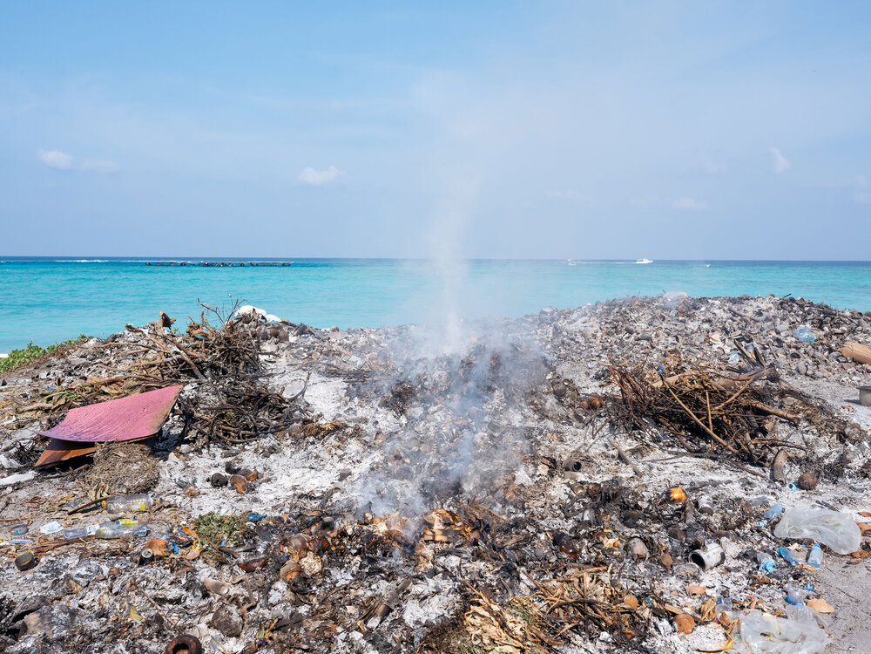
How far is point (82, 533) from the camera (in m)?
3.40
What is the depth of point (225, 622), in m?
2.73
